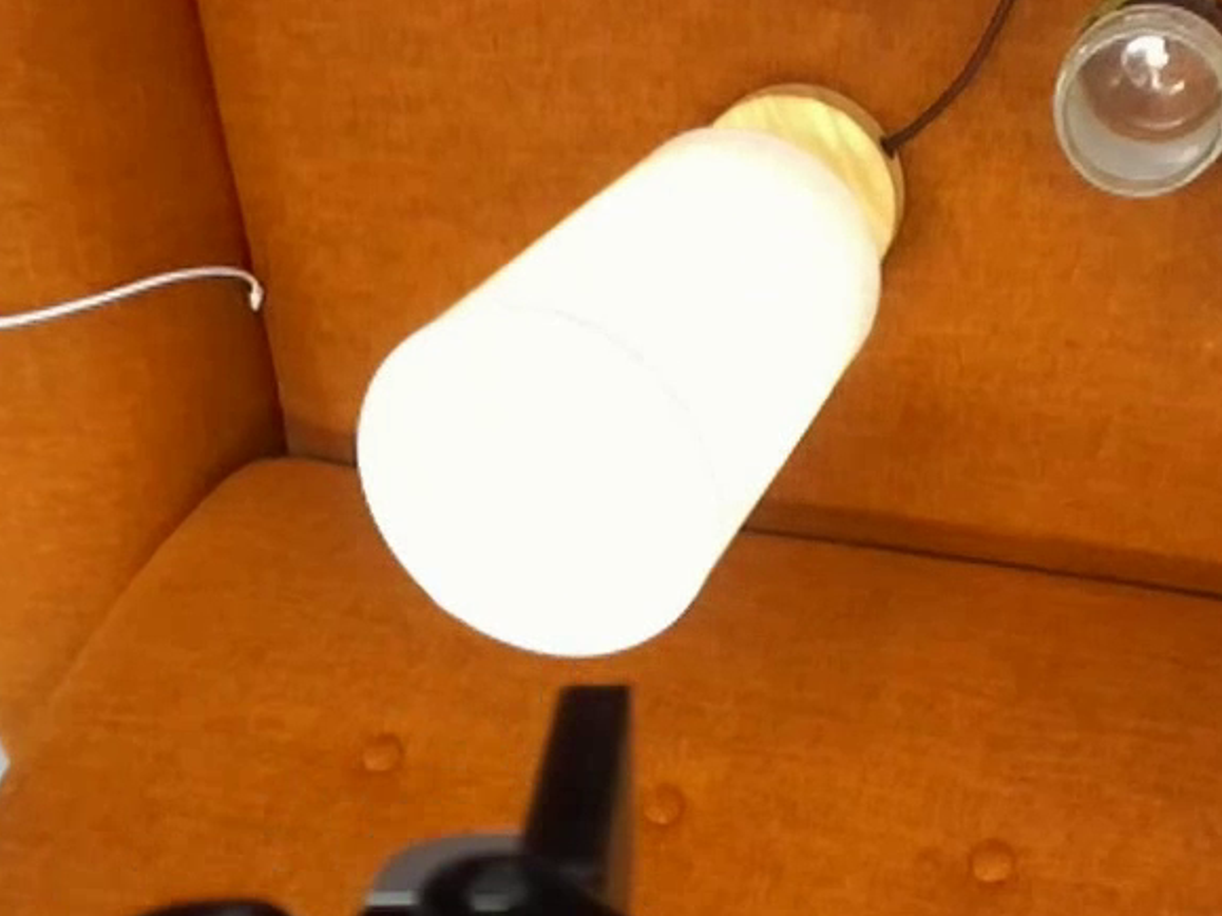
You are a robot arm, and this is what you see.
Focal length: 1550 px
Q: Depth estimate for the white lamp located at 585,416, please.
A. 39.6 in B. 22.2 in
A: B. 22.2 in
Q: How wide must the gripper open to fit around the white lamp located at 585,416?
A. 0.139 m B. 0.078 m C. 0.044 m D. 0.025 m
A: A. 0.139 m
